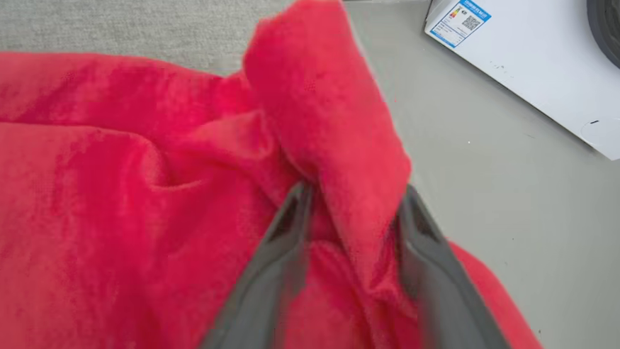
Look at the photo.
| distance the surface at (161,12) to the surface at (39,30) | 2 inches |
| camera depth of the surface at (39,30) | 6 inches |
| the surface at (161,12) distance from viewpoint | 7 inches |
